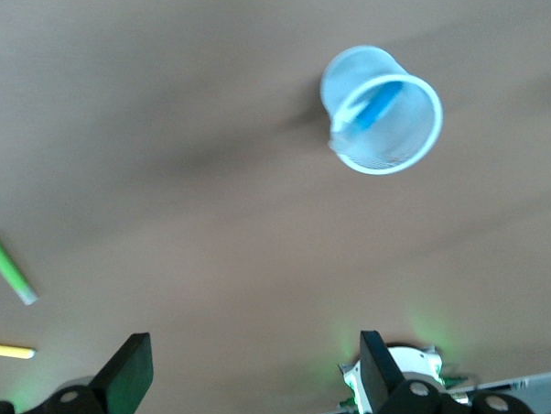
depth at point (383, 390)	11.3 centimeters
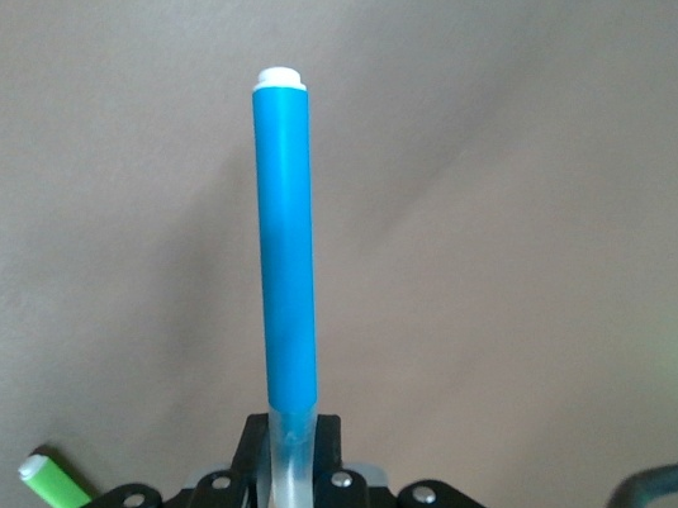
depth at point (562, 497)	39.3 centimeters
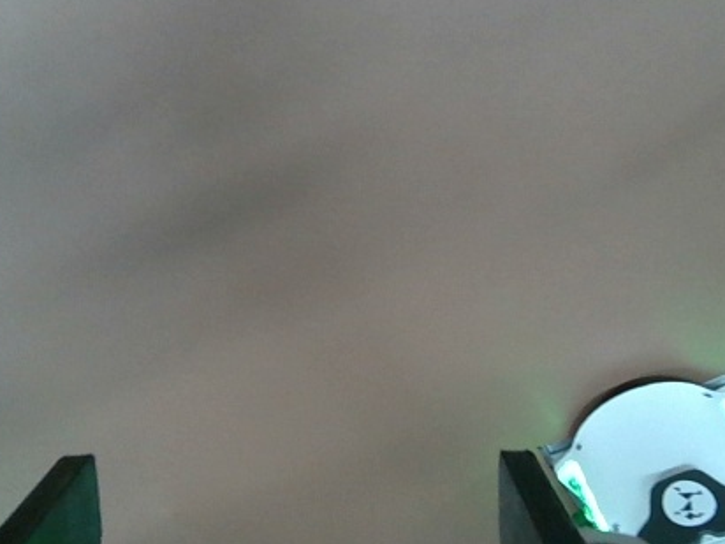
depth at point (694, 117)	48.3 centimeters
